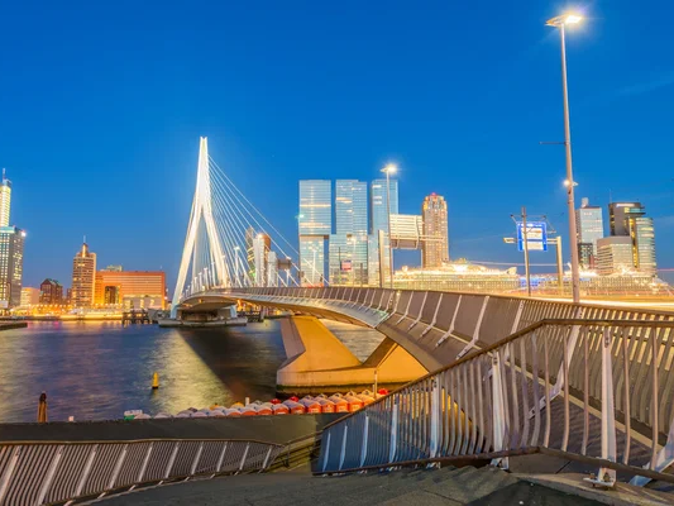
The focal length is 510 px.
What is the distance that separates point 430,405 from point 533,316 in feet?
9.02

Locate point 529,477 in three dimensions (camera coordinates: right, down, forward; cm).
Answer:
(145, 170, 388)

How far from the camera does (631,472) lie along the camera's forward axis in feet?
10.8

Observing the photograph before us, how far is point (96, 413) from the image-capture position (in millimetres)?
28963

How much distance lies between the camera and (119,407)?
30.5 meters

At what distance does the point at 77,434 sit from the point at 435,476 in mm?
13259

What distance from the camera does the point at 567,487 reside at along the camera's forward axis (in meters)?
3.55

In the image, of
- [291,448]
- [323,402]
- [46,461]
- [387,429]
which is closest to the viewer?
[46,461]

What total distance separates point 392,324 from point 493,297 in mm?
6253

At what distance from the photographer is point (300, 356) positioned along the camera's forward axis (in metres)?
37.2

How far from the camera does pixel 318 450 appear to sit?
15518mm

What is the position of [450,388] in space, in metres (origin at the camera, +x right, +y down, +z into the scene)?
(1.25, 1.50, 5.64)

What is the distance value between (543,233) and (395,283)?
26033mm

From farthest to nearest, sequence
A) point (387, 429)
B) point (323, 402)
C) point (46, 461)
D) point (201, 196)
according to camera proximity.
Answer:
point (201, 196), point (323, 402), point (387, 429), point (46, 461)

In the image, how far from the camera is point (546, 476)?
151 inches

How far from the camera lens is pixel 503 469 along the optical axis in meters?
4.34

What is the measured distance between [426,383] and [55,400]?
33751 mm

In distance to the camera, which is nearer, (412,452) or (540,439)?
(540,439)

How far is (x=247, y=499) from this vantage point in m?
4.78

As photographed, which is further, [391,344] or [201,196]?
[201,196]

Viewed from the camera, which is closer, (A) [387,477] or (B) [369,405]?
(A) [387,477]

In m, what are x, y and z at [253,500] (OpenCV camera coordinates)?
(-0.77, 2.28, 4.66)

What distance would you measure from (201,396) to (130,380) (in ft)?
32.0
